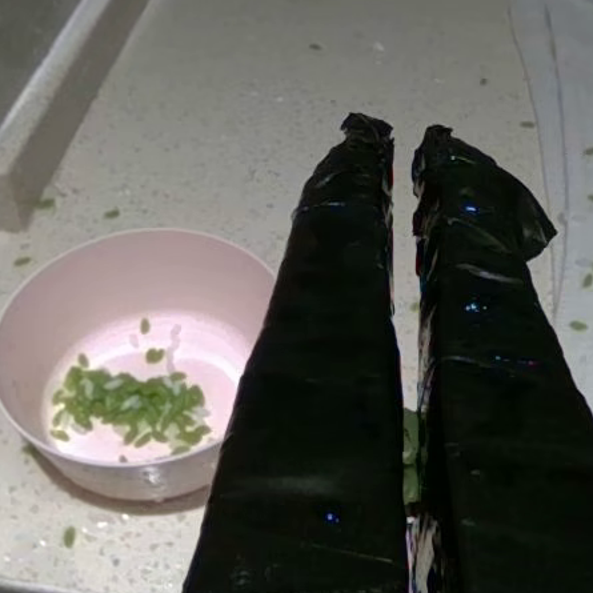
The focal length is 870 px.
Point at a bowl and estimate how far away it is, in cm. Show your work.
Pixel: (131, 359)
Opposite edges: (78, 486), (159, 229)
Size in pixels = √((159 - 78)² + (486 - 229)²) = 269 px
Real size ≈ 11.4 cm
Depth = focal length · real size / size in pixels = 870 · 11.4 / 269 = 36.9 cm
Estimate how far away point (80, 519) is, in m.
0.335
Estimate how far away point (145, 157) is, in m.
0.489
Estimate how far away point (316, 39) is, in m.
0.582
